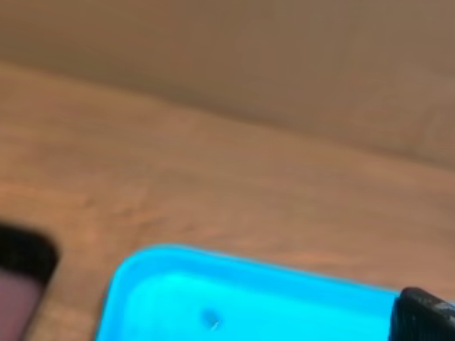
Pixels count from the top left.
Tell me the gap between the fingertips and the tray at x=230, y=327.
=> 23.3 cm
